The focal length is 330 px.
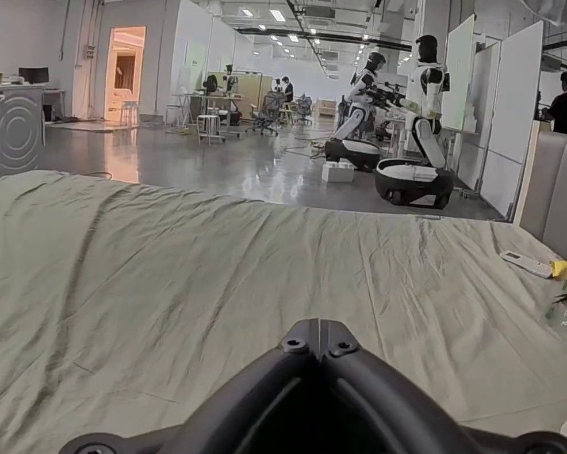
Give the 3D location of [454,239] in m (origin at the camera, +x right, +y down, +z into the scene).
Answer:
(0.471, 0.044, 0.826)

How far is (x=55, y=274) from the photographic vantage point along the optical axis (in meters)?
0.513

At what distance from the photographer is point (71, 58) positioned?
5.690 m

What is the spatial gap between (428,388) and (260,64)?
7358 mm

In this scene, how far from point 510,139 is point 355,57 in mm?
4973

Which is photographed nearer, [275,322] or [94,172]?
[275,322]

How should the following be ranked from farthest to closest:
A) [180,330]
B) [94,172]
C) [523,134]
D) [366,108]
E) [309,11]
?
1. [309,11]
2. [366,108]
3. [94,172]
4. [523,134]
5. [180,330]

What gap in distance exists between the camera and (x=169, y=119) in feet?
20.556

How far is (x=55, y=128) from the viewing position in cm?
544.1

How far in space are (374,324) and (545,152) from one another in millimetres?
817

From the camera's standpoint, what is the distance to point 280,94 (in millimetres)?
6255

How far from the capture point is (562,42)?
500.8cm

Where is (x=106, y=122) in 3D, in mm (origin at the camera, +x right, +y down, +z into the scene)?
(-3788, -2052, 6042)

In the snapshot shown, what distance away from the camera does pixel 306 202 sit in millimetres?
2722

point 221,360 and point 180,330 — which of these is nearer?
point 221,360

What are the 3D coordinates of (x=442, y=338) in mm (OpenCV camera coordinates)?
(244, 183, 459)

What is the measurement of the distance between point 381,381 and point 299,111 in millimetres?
6926

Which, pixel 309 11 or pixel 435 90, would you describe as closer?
pixel 435 90

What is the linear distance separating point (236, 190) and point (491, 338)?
2.716 metres

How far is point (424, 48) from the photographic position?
2.352m

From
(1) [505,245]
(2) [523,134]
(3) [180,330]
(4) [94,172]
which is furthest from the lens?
(4) [94,172]

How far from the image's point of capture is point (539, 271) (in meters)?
0.616

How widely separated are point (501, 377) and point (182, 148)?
4.820m
